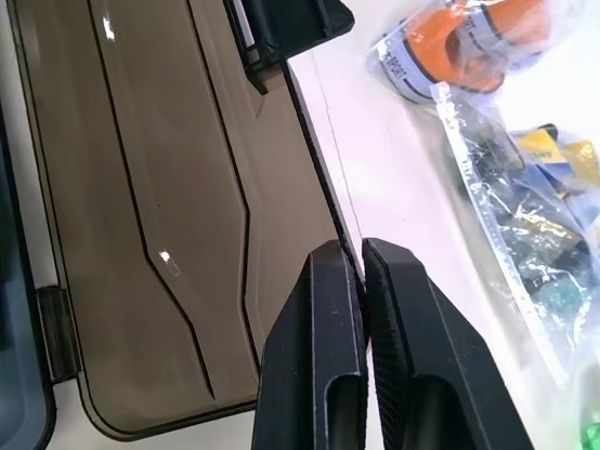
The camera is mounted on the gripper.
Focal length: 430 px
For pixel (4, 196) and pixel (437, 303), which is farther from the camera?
pixel (4, 196)
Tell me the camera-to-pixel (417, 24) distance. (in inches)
13.4
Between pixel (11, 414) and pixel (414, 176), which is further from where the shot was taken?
pixel (414, 176)
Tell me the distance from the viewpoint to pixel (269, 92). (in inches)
5.2
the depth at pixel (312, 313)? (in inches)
2.7
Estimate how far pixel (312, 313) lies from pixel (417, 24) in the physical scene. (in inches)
13.2
